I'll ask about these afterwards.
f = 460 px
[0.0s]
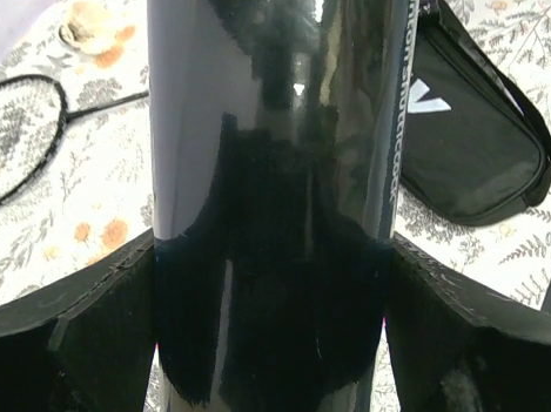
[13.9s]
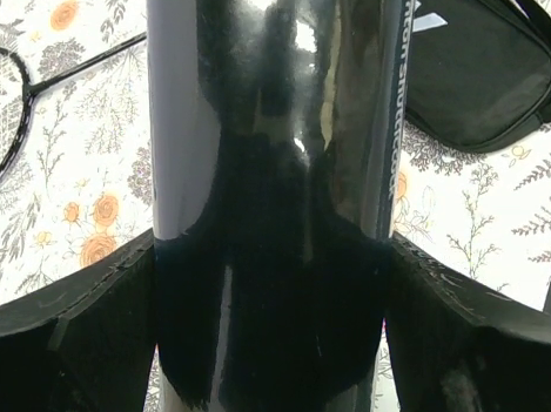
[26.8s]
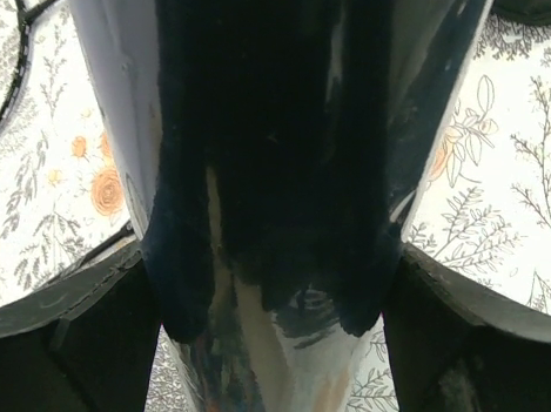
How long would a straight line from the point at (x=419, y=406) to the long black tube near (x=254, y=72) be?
approx 0.088 m
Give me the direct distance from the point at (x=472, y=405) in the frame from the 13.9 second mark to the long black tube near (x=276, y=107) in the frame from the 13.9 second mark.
They're about 0.066 m apart.
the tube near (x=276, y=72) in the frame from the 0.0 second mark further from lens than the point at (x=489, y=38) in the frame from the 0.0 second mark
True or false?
false
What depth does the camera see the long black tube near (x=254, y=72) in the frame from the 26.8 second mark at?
The depth is 0.066 m.
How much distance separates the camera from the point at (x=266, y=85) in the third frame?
About 0.067 m from the camera.
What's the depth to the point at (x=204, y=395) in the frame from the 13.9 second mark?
Roughly 0.114 m from the viewpoint.
